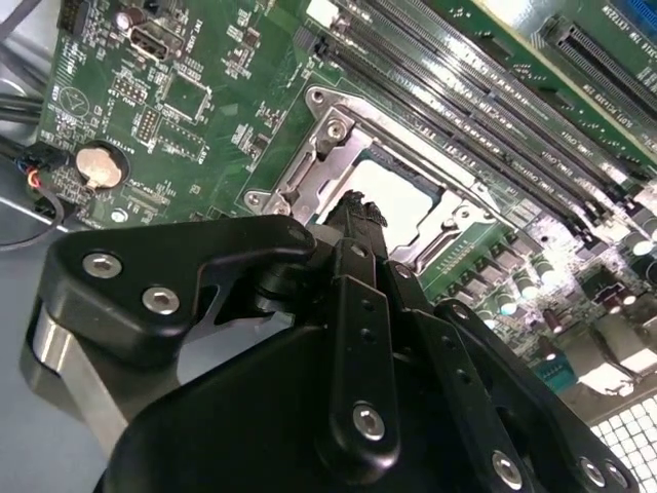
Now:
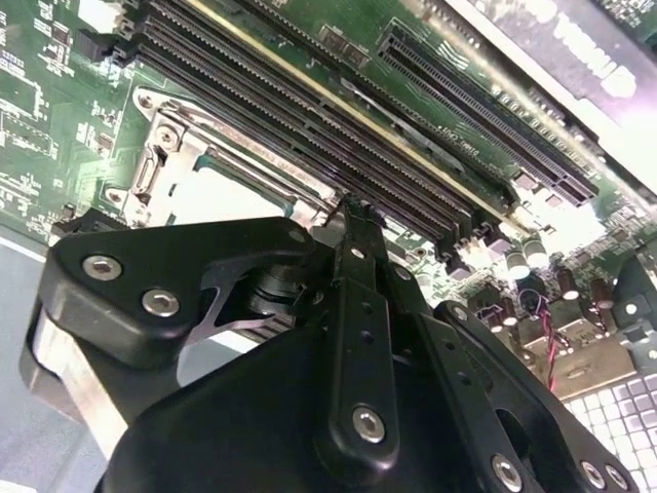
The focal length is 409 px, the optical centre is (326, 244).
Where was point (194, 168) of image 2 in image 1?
[354, 162]
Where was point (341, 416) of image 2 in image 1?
on the gripper
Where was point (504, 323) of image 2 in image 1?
[624, 302]
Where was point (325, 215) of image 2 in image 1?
[470, 202]
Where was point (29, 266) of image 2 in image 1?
hidden
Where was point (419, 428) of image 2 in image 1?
on the gripper
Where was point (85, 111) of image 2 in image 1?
[250, 112]
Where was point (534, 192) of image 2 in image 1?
out of view
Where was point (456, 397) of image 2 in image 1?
on the gripper
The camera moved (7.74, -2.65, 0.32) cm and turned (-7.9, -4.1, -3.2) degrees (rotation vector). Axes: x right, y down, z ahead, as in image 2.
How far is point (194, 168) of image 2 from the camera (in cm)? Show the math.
Same point in image 1: (354, 162)
Lens distortion: small
With the camera's turn undone = (354, 162) rotated by (7.9, 4.1, 3.2) degrees = (392, 103)
Parallax in x = 392 - 194 = 198 px
Pixels from centre = 392 - 326 = 66 px
Depth = (focal length * move right - pixels from centre * move ahead) / parallax = (409 * 7.74 - 66 * 0.32) / 198 = (3165.66 - 21.12) / 198 = 3144.54 / 198 = 15.9 cm
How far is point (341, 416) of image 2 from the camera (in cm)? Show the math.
Same point in image 1: it moves with the camera, so can't triangulate
Depth by eye: about 6.1 cm
